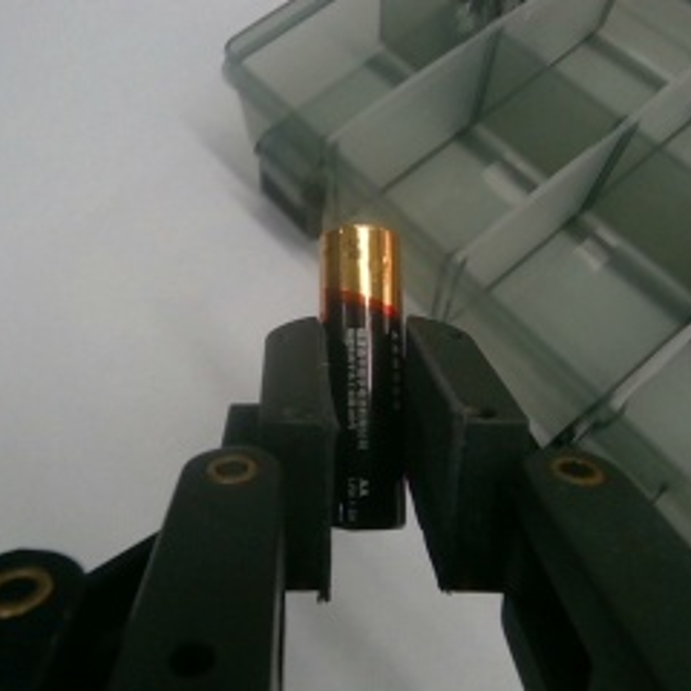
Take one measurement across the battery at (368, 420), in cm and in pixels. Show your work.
Actual size ≈ 5.0 cm
Edge pixels: (356, 225), (376, 527)
Size in pixels = sqrt((376 - 356)^2 + (527 - 225)^2) = 303 px
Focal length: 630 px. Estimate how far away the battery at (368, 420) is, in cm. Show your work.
Depth = focal length * actual size / size in pixels = 630 * 5.0 / 303 = 10.4 cm
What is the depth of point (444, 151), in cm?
21.3
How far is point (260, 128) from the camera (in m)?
0.195
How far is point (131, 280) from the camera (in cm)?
20.6
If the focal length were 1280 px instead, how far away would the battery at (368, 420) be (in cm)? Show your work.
Depth = focal length * actual size / size in pixels = 1280 * 5.0 / 303 = 21.1 cm
